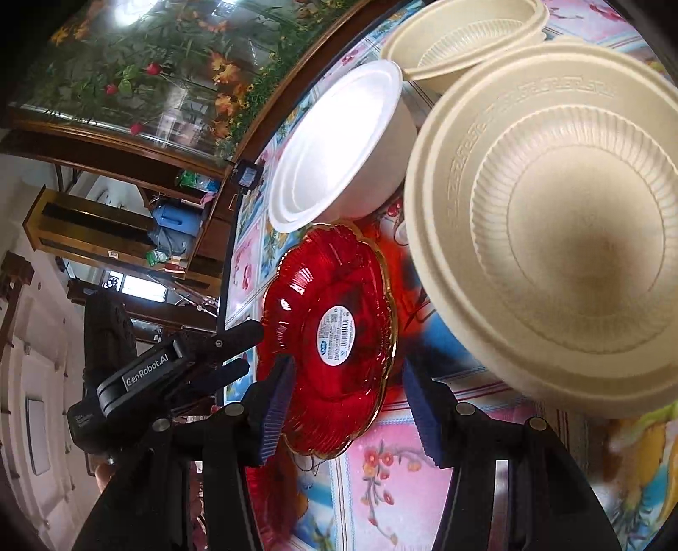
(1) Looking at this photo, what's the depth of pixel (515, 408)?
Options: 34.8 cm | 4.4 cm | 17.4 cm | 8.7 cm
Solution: 8.7 cm
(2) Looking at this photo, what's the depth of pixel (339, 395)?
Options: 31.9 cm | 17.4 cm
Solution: 17.4 cm
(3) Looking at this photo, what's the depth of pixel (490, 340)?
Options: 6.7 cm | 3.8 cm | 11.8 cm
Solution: 6.7 cm
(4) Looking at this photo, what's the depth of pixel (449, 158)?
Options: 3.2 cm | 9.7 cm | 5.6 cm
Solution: 9.7 cm
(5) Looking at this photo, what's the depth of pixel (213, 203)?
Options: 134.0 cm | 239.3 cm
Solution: 134.0 cm
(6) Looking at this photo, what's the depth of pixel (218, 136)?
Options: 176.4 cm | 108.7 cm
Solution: 108.7 cm
